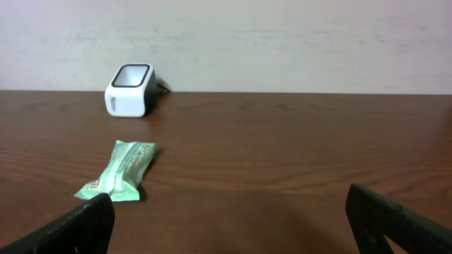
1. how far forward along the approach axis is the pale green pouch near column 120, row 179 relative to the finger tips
Roughly 15.8 cm ahead of the tips.
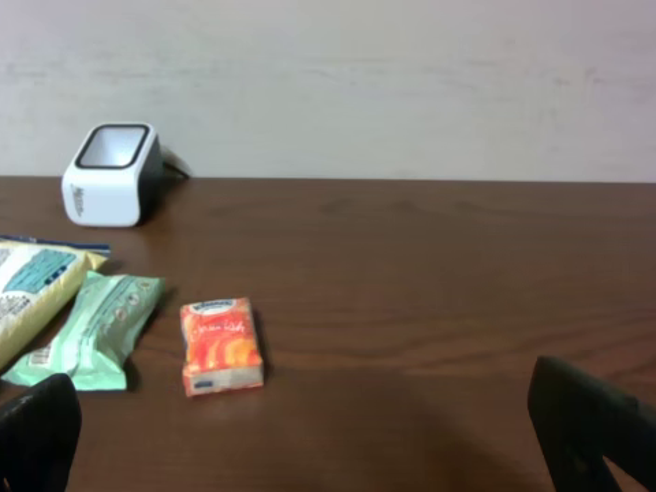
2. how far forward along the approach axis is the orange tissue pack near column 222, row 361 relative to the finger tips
Roughly 15.8 cm ahead of the tips.
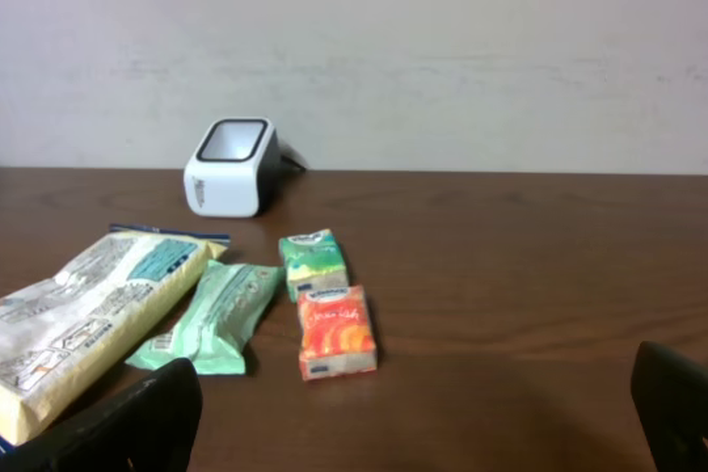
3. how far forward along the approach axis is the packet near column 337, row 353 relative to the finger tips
Roughly 15.6 cm ahead of the tips.
